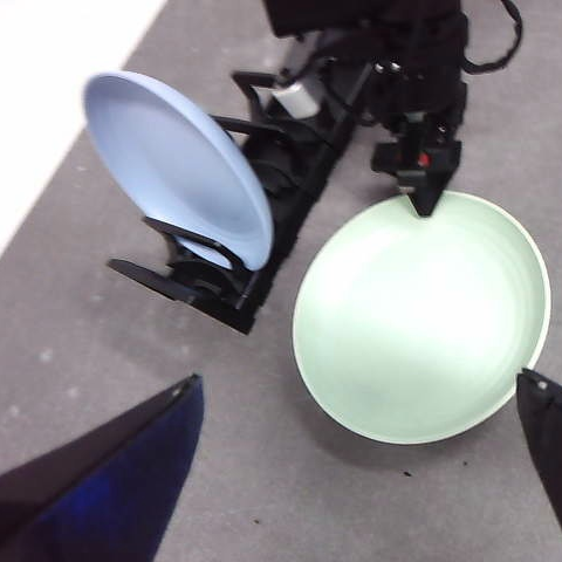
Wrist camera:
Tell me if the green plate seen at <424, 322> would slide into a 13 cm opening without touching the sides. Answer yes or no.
no
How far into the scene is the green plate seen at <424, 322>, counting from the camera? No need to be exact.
about 42 cm
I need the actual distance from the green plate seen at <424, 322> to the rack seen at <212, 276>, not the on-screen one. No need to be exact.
about 21 cm
